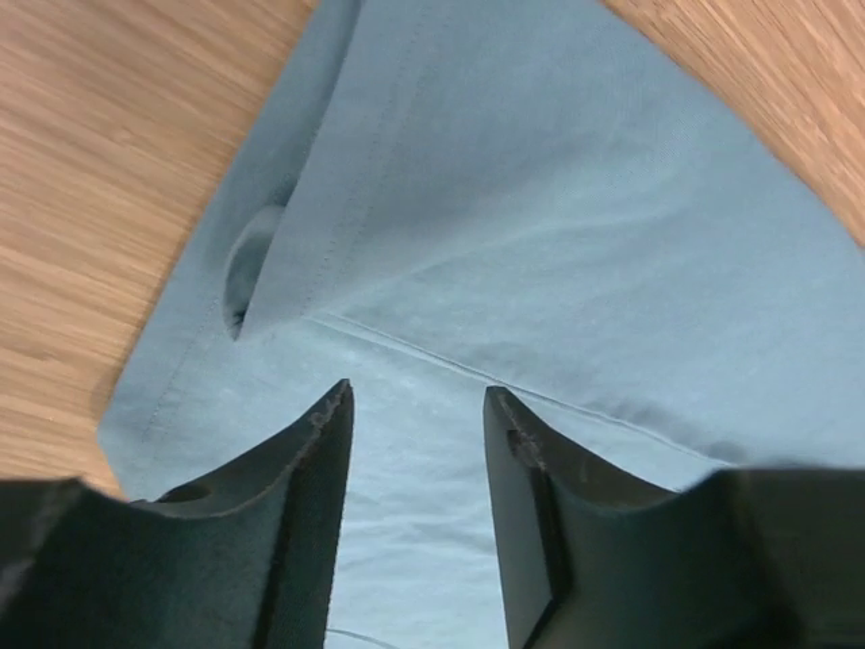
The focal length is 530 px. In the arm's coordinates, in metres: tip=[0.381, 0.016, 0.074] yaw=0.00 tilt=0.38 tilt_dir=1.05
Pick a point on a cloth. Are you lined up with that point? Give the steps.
Cloth: pixel (476, 195)
Where the gripper would land: (391, 292)
Error right in the image: about 0.030 m
Error up in the image: about 0.036 m
Image right, in the arm's axes = (cos(yaw), sin(yaw)) = (cos(0.00), sin(0.00)) = (1.000, 0.000)
Image up, in the arm's axes = (-sin(yaw), cos(yaw)) = (0.000, 1.000)
Move = error right * image right + error up * image up = 0.030 * (1.000, 0.000) + 0.036 * (0.000, 1.000) = (0.030, 0.036) m
Target = tip + move = (0.381, 0.016) + (0.030, 0.036) = (0.411, 0.052) m
Length of the move = sqrt(0.030^2 + 0.036^2) = 0.047 m
Lined up (within 0.02 m)? 0.047 >= 0.02, so no
